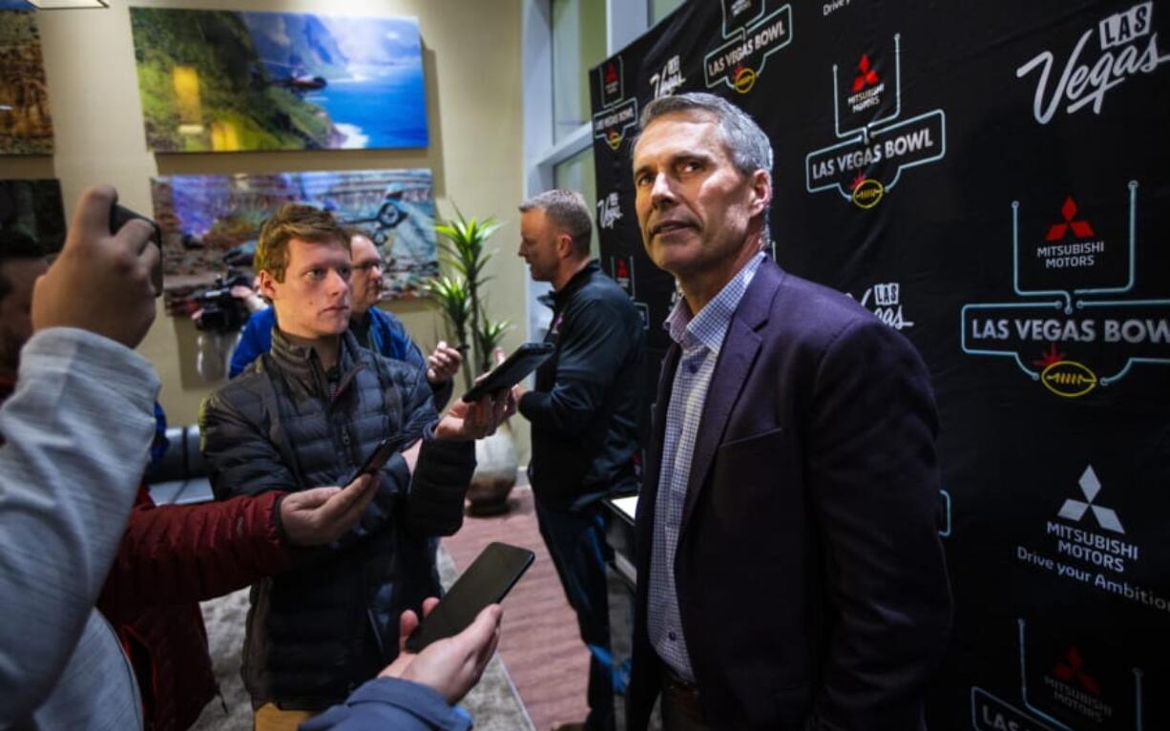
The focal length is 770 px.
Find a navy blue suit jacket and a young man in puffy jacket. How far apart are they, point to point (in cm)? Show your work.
Navy blue suit jacket: at (804, 523), depth: about 106.2 cm
Young man in puffy jacket: at (331, 444), depth: about 130.7 cm
Difference across the image: about 74.0 cm
Depth difference = 130.7 - 106.2 = 24.5 cm
Total distance = sqrt(difference across the image^2 + depth difference^2) = sqrt(74.0^2 + 24.5^2) = 78.0 cm
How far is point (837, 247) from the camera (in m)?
1.701
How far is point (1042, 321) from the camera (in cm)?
124.6
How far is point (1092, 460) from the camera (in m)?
1.185
